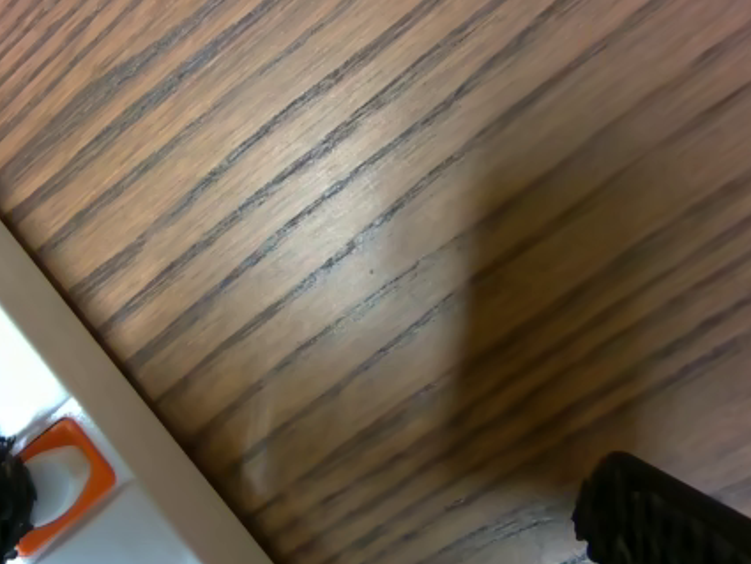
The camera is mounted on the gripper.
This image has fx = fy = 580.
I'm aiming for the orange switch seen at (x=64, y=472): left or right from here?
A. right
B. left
B. left
